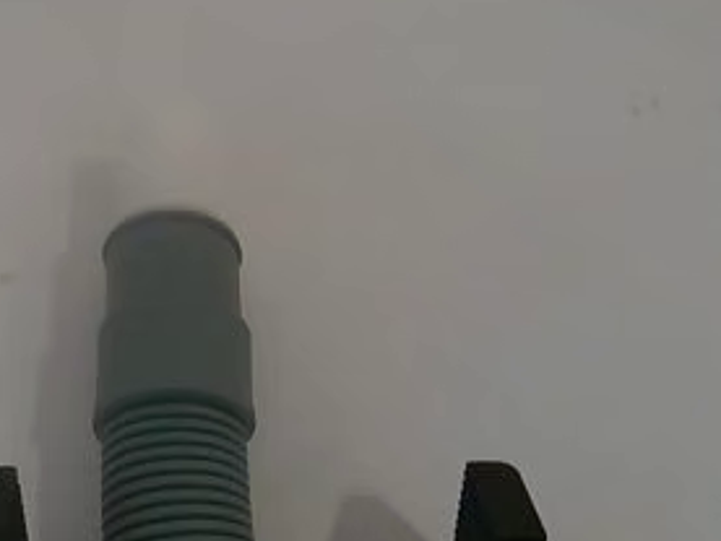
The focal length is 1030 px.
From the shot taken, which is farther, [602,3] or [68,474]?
[602,3]

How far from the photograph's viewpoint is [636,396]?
0.670ft

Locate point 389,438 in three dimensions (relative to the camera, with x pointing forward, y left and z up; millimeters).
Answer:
(191, -5, -31)

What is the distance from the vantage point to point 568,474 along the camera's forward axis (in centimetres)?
19.2

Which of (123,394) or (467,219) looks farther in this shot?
(467,219)

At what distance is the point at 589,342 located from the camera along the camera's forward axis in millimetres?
209

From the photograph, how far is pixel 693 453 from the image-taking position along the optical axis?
20.0cm

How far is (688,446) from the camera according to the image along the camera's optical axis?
201mm

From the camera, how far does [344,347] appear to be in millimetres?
199

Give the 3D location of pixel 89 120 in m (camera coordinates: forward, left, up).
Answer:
(0.221, 0.059, 0.033)

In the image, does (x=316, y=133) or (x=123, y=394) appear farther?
(x=316, y=133)

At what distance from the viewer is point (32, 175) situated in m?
0.212

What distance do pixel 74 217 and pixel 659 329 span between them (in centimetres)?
12.1

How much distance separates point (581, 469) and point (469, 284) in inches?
1.68

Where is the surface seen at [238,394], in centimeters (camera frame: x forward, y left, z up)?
(16.2, 2.0, -2.0)

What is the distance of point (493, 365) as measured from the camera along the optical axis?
202 mm

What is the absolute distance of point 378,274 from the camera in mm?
209

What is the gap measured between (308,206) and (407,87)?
4.2cm

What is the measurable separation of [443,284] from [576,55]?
0.257 ft

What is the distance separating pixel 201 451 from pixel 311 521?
1.35 inches

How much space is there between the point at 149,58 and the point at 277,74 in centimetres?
2.9
